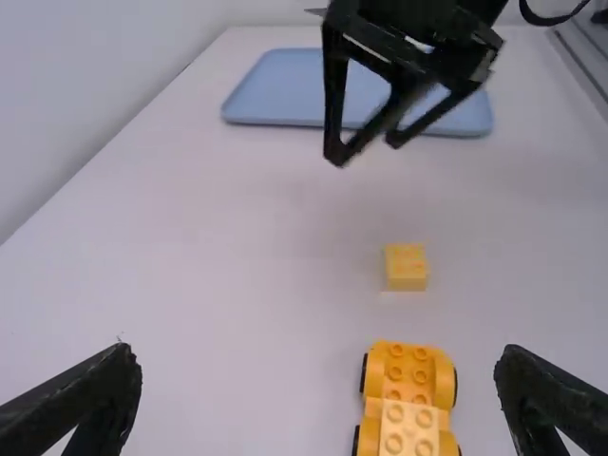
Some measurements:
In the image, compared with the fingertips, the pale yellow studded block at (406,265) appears higher.
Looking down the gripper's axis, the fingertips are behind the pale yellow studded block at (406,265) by 19.5 cm.
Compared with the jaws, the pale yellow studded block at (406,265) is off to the right.
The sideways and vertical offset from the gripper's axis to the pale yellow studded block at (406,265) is 7.8 cm right and 8.9 cm down.
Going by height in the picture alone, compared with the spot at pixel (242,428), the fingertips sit higher.
